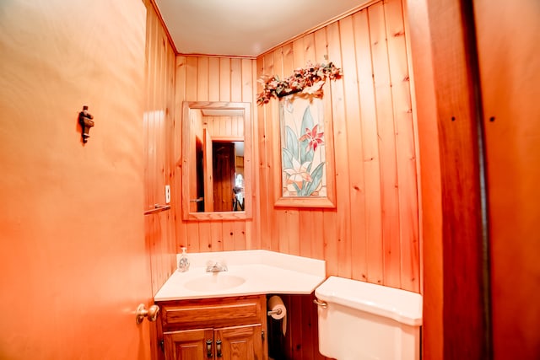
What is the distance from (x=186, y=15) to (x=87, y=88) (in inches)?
45.4

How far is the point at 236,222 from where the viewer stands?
5.36 ft

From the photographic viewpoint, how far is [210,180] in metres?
1.67

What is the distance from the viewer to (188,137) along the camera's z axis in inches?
63.3

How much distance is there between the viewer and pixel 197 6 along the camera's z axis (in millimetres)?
1250

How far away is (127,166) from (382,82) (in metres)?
1.35

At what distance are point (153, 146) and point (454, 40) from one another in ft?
4.32

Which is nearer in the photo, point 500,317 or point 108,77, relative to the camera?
point 500,317

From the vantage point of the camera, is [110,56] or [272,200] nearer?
[110,56]

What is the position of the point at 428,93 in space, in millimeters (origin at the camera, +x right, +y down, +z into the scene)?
(281, -154, 363)

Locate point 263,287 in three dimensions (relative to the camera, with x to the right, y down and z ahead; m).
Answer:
(-0.04, 0.64, 1.23)

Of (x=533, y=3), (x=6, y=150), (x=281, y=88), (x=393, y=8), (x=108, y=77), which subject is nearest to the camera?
(x=533, y=3)

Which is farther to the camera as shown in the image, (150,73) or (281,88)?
(281,88)

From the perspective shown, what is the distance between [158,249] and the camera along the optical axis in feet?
4.03

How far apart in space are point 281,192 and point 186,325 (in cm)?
99

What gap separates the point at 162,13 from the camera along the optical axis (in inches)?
50.7

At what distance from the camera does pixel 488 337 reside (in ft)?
0.96

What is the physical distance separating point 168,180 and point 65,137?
103cm

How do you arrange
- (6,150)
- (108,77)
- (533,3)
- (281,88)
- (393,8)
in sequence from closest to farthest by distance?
(533,3)
(6,150)
(108,77)
(393,8)
(281,88)

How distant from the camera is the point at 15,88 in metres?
0.34

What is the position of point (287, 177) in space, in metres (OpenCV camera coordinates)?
(0.13, -0.02, 1.53)

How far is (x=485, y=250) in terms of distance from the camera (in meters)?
0.30

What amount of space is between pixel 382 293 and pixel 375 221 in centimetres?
38
